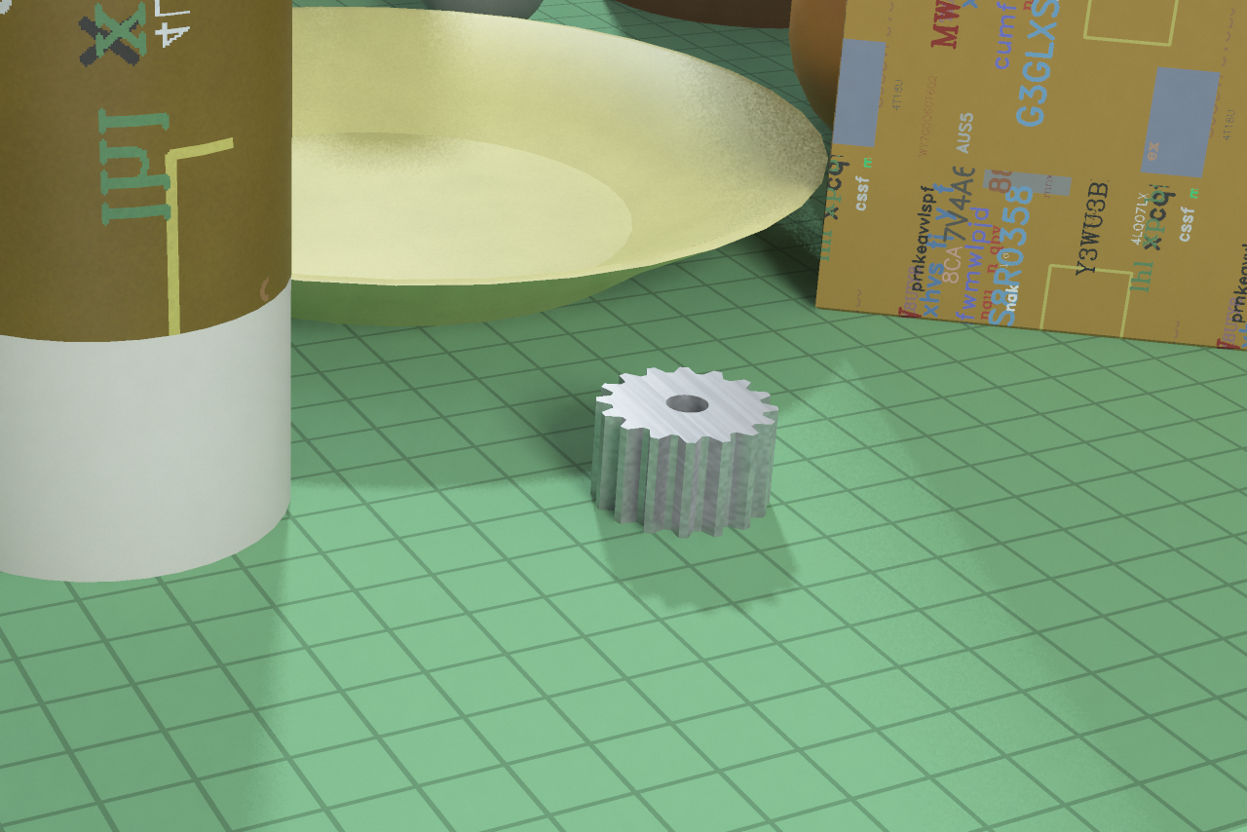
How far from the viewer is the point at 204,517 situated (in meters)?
0.357

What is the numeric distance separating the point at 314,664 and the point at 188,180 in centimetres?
7.2

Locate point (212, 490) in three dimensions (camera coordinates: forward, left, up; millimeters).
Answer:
(356, 63, -12)

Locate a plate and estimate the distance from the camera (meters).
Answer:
(516, 164), 0.534 meters

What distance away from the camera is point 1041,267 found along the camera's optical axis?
1.524ft

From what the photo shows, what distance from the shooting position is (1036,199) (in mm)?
459

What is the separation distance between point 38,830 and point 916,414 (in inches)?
7.64

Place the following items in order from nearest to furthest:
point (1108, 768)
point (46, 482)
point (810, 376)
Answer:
point (1108, 768), point (46, 482), point (810, 376)

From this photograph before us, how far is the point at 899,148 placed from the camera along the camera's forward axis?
458 mm

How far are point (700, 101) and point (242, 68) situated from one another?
21.8cm

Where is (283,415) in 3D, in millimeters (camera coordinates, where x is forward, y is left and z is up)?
(369, 54, 0)

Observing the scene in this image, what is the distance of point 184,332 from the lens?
1.122 feet

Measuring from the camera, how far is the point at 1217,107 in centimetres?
44.7

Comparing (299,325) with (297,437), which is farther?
(299,325)

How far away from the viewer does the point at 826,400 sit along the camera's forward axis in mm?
433

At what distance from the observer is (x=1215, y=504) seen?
0.403 meters

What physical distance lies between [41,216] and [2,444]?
1.50 inches

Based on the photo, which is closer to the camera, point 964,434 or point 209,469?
point 209,469
